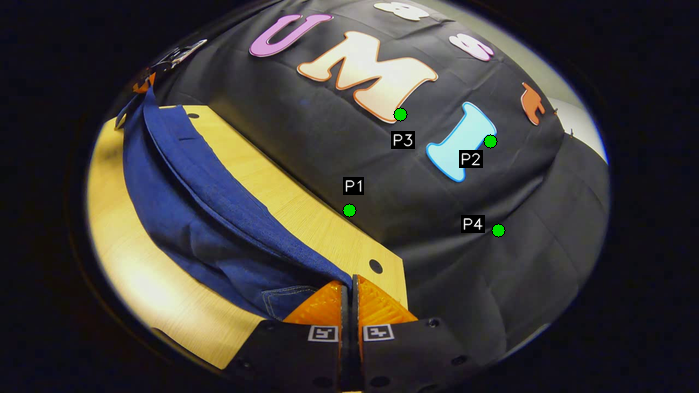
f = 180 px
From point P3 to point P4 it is 66.2 centimeters.
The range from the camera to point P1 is 56.3 centimeters.
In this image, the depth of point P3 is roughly 42.2 centimeters.
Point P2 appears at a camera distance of 42.6 centimeters.
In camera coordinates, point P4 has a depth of 53.8 centimeters.
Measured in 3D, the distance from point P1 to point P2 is 57.4 centimeters.
